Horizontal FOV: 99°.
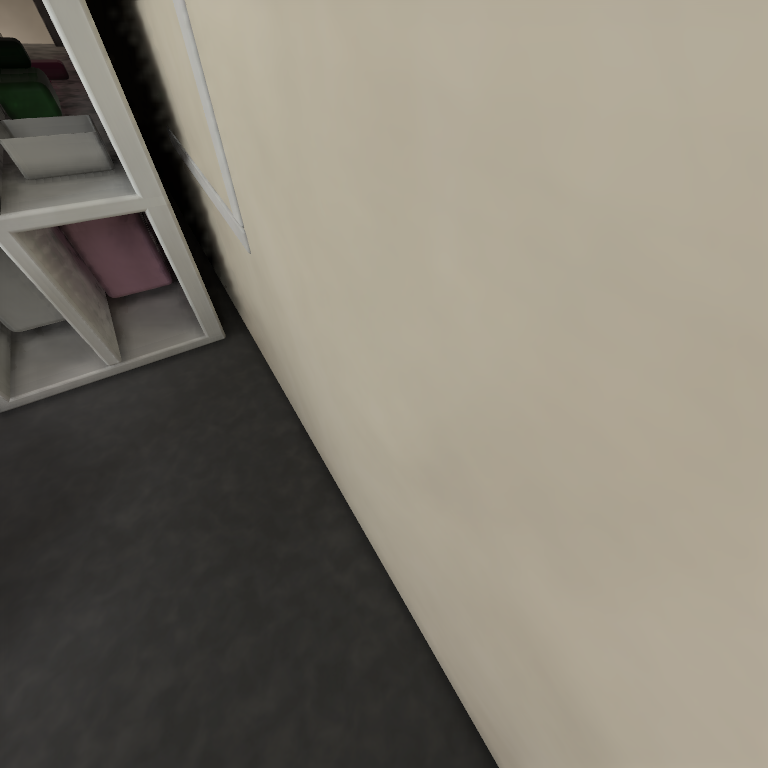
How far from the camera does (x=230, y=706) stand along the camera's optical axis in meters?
0.602

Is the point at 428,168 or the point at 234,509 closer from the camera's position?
the point at 428,168

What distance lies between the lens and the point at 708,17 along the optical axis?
0.250 ft

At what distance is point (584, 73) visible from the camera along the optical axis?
0.099 m

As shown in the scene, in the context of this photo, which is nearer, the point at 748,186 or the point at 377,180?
the point at 748,186

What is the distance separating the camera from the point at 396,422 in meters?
0.340

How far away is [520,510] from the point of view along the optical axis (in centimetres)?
21.7

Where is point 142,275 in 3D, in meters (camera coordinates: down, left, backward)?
(-0.381, 0.848, -1.144)

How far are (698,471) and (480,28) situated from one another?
0.179 meters

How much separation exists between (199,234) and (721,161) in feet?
5.254

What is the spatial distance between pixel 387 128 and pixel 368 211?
2.12 inches

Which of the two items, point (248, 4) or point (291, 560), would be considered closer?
point (248, 4)

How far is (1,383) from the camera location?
0.902 meters

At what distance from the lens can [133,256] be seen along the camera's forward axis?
1.090 metres

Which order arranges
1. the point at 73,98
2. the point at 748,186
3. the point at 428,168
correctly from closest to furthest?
the point at 748,186, the point at 428,168, the point at 73,98

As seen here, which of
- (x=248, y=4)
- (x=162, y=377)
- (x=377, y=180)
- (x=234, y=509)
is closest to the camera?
(x=377, y=180)

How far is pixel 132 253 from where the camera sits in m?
1.083

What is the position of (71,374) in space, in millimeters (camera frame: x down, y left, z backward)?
(-28, 932, -973)

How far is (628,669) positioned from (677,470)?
153 mm

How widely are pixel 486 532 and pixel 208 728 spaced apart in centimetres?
70.7

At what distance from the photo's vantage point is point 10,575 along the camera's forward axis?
69.6 centimetres

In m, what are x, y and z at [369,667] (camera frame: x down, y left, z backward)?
(0.565, 0.029, -0.650)

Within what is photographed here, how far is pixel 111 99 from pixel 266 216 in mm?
533
